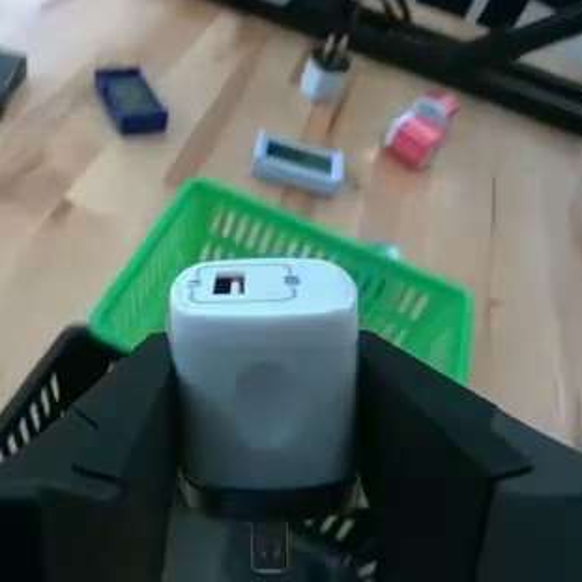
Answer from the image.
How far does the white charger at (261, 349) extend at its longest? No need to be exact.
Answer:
4 centimeters
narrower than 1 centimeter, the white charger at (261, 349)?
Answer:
no
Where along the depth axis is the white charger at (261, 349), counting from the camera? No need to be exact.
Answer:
8 centimeters
